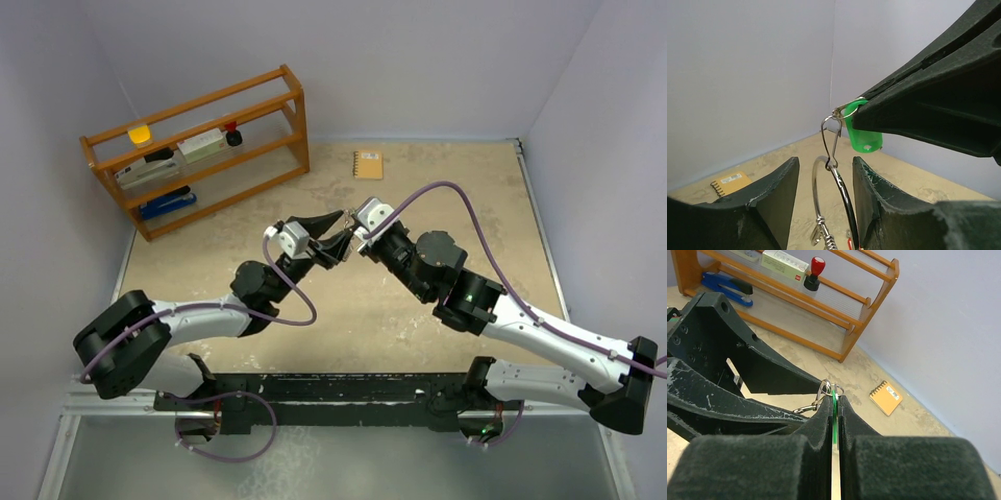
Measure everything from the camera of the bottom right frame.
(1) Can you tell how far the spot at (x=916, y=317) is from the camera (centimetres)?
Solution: 60.8 centimetres
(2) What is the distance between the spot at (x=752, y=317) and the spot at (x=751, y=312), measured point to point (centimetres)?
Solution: 5.6 centimetres
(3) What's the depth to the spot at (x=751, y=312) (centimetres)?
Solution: 62.8 centimetres
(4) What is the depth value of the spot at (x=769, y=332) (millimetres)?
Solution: 611 millimetres
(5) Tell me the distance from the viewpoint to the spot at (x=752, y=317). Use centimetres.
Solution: 58.7 centimetres
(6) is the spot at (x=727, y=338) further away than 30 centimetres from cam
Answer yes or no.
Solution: no
